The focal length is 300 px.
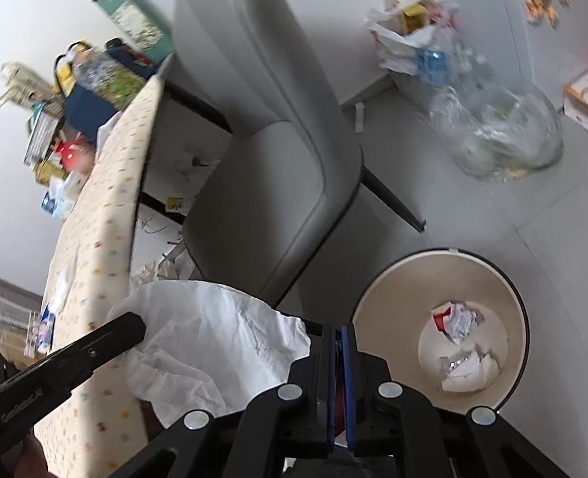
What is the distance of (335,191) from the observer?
1.659 feet

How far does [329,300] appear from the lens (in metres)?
0.93

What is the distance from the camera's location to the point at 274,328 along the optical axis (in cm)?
18.5

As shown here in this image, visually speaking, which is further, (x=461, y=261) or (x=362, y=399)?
(x=461, y=261)

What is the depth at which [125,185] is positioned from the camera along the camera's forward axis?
31.8 cm

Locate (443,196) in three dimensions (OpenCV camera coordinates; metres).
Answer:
(0.436, -0.132, 0.812)

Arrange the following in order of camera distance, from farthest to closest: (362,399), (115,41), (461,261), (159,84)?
(115,41), (159,84), (461,261), (362,399)

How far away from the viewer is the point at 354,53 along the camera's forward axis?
97.0cm

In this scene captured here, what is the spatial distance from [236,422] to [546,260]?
80.0cm

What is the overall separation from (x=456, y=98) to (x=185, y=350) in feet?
2.59

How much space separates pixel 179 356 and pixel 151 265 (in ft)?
4.95

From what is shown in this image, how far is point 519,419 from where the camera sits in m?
0.46

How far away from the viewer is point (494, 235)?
67.2 centimetres

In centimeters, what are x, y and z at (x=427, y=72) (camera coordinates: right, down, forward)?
(35.0, -46.8, 68.6)

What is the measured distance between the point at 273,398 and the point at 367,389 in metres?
0.03

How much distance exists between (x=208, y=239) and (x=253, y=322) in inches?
20.69

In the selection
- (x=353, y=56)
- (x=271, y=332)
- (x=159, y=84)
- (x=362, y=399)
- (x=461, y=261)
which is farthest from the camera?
(x=353, y=56)

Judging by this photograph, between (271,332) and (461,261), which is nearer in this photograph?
(271,332)

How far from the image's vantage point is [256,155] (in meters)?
0.69

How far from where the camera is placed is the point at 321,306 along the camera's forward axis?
0.94 m

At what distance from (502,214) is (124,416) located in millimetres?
878

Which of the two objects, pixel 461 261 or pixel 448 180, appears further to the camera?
pixel 448 180

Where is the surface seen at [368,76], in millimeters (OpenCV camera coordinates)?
(275, -652, 1057)
